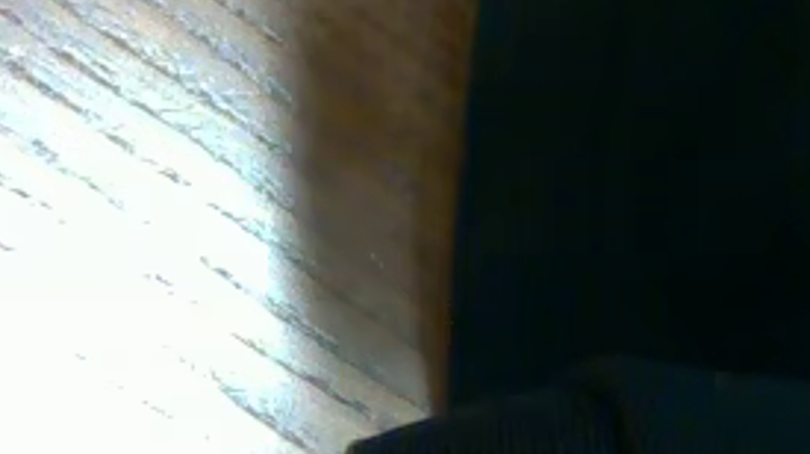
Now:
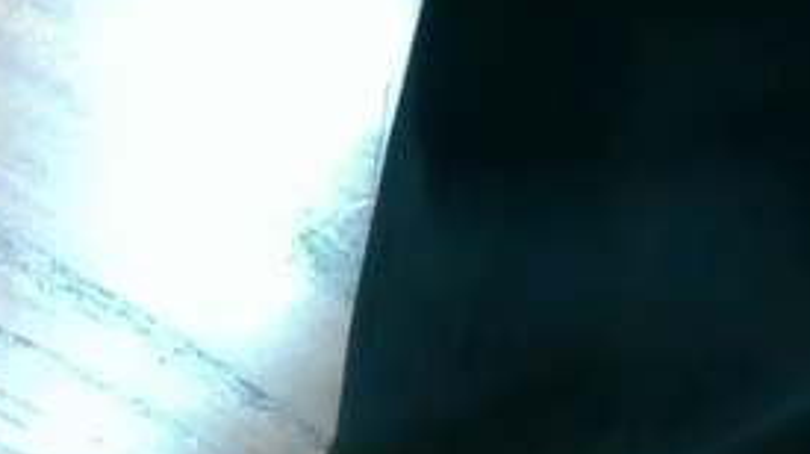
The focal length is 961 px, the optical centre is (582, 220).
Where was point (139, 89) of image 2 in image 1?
out of view
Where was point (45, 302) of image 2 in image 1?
out of view
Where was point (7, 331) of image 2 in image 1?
out of view
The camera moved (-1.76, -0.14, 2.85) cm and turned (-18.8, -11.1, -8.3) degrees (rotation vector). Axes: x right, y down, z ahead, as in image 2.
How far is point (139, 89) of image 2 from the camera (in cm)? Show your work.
Same point in image 1: out of view, so can't triangulate
Depth ≈ 12.9 cm
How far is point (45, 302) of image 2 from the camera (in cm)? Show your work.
Same point in image 1: out of view, so can't triangulate
Depth ≈ 14.8 cm
